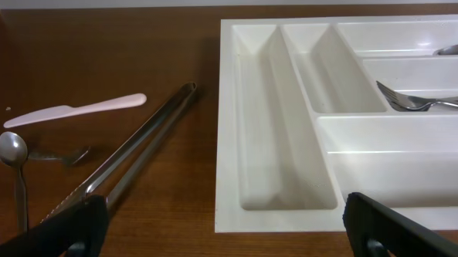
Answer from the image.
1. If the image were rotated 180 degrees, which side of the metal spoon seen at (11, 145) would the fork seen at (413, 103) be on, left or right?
Left
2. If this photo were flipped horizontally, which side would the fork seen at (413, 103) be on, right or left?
Left
